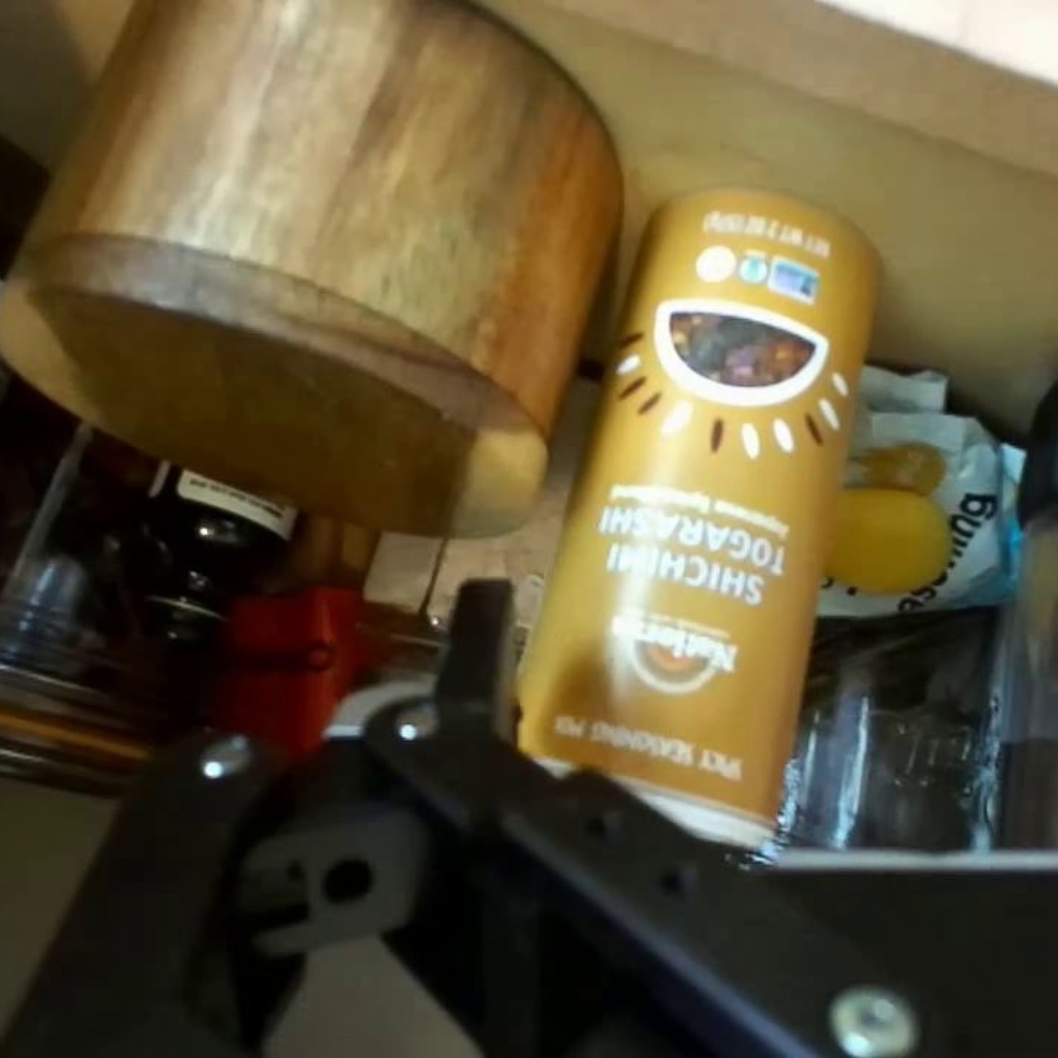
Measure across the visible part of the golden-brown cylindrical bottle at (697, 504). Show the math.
Actual size ≈ 4.7 cm
Edge pixels: (579, 478), (834, 535)
Size in pixels = √((834 − 579)² + (535 − 478)²) = 261 px
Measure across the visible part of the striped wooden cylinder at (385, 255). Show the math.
Actual size ≈ 8.5 cm
Edge pixels: (75, 147), (586, 326)
Size in pixels = √((586 − 75)² + (326 − 147)²) = 541 px
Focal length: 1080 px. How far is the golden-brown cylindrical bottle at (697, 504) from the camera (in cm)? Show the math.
Depth = focal length × actual size ÷ size in pixels = 1080 × 4.7 ÷ 261 = 19.4 cm
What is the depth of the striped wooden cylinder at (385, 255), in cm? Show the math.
Depth = focal length × actual size ÷ size in pixels = 1080 × 8.5 ÷ 541 = 17.0 cm
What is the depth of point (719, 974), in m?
0.07
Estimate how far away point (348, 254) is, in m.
0.16
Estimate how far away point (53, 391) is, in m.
0.20
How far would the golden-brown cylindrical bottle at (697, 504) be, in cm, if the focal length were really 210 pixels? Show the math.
Depth = focal length × actual size ÷ size in pixels = 210 × 4.7 ÷ 261 = 3.8 cm
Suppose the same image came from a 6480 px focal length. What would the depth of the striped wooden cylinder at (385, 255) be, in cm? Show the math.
Depth = focal length × actual size ÷ size in pixels = 6480 × 8.5 ÷ 541 = 101.8 cm
